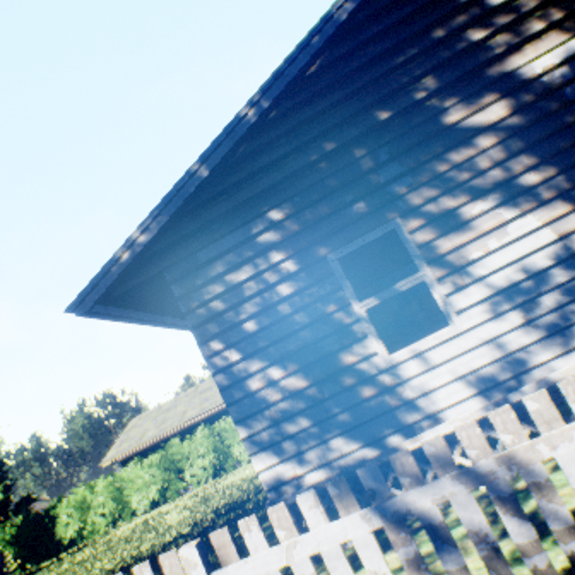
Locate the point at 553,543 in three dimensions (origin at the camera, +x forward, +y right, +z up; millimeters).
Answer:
(4582, 2113, -2061)

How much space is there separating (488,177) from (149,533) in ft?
54.4

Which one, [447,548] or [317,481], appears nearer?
[447,548]

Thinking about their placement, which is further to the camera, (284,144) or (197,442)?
(197,442)

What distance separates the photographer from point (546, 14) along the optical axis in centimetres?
715

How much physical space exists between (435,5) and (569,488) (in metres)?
5.97

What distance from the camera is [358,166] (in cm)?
732

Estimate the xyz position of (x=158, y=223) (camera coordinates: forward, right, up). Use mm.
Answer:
(7147, -1738, 847)

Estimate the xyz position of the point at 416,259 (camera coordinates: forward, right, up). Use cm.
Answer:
(704, 158, 35)

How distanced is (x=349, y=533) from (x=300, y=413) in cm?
405

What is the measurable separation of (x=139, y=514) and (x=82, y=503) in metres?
3.67

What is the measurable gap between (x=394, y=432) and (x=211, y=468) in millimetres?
24093

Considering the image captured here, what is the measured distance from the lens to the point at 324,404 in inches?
276

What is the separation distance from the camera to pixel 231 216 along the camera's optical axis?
24.7 feet

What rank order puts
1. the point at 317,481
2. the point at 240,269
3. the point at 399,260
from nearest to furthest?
the point at 317,481 → the point at 240,269 → the point at 399,260

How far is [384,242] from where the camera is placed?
38.8ft

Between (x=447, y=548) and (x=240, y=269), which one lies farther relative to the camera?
(x=240, y=269)

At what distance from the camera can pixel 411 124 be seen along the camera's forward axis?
7271mm

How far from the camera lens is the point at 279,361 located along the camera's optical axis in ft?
23.5

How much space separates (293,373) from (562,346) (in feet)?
10.4

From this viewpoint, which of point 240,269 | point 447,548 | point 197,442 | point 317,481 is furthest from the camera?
point 197,442

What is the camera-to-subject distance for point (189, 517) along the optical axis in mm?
17039

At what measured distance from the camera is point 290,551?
3056 millimetres
